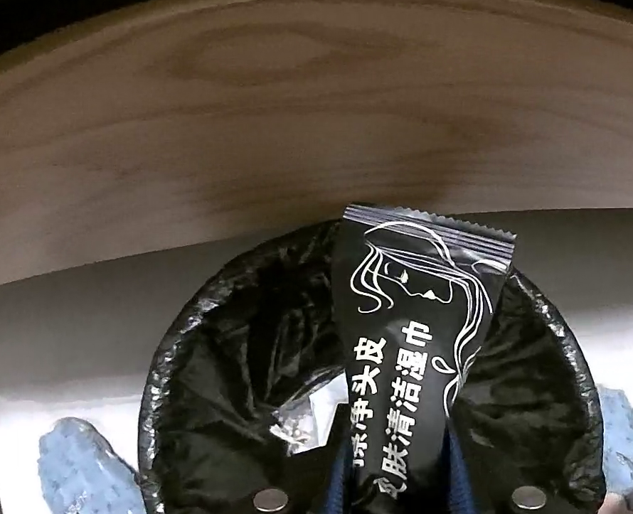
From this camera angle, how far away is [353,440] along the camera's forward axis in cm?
9.6

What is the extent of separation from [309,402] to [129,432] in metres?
0.235

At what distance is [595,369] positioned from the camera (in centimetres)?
45.9

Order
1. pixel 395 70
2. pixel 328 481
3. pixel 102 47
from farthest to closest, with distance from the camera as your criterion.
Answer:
pixel 395 70 > pixel 102 47 > pixel 328 481

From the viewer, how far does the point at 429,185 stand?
230mm

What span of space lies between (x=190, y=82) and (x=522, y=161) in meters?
0.166

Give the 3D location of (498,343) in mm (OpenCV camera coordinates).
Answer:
(128, 60, 287)

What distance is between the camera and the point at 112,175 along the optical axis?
7.23 inches

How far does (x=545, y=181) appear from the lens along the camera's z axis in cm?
22.8

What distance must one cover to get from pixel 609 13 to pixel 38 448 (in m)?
0.673

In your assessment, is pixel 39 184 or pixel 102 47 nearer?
pixel 102 47

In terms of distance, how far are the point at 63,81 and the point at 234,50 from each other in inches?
2.43

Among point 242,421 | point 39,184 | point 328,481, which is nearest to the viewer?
point 328,481

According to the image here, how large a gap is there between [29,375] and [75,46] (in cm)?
53.4

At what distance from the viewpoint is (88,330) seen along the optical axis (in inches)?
19.89

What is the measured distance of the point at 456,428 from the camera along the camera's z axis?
95 mm

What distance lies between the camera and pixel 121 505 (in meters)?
0.394

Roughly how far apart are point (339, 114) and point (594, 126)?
0.406 ft

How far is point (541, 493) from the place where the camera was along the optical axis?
0.218 ft

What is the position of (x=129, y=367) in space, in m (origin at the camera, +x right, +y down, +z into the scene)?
(-0.232, 0.125, 0.488)

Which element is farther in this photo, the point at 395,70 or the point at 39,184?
the point at 39,184

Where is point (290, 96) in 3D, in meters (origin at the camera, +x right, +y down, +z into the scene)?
(-0.011, -0.060, 0.157)

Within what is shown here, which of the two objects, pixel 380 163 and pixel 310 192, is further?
pixel 310 192
